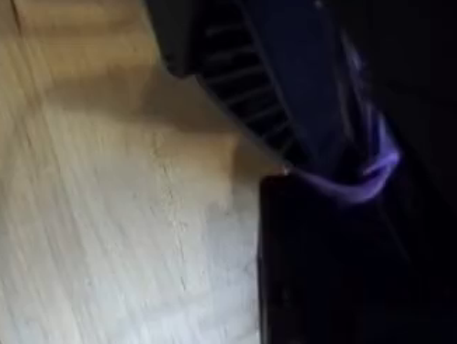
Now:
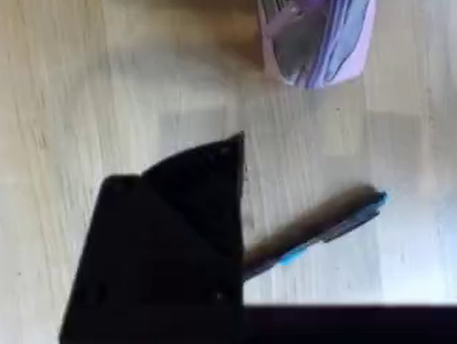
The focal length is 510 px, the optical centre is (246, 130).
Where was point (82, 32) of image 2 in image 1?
[29, 184]
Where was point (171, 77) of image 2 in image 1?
[164, 223]
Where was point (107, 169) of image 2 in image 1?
out of view
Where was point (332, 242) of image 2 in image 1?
out of view
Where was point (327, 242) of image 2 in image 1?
out of view
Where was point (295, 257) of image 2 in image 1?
out of view
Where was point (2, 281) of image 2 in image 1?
out of view
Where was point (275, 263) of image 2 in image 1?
out of view
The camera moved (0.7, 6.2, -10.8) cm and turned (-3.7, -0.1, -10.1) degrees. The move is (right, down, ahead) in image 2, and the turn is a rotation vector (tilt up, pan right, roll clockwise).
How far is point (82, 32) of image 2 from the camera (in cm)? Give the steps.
Match in image 1: (29, 184)
Lens distortion: small
With the camera's turn undone = (29, 184) rotated by (3.7, 0.1, 10.1) degrees = (27, 112)
Disparity in y = 112 - 32 = 80 px
Pixels from centre = 112 - 130 = -18 px
Depth = (focal length * move down - pixels from centre * move ahead) / disparity = (510 * 6.2 - (-18) * (-10.8)) / 80 = (3162 - 194.4) / 80 = 2967.6 / 80 = 37.1 cm
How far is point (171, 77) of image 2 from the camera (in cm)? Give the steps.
Match in image 1: (164, 223)
Lens distortion: small
With the camera's turn undone = (164, 223) rotated by (3.7, 0.1, 10.1) degrees = (154, 174)
Disparity in y = 174 - 77 = 97 px
Pixels from centre = 174 - 130 = 44 px
Depth = (focal length * move down - pixels from centre * move ahead) / disparity = (510 * 6.2 - 44 * (-10.8)) / 97 = (3162 - (-475.2)) / 97 = 3637.2 / 97 = 37.5 cm
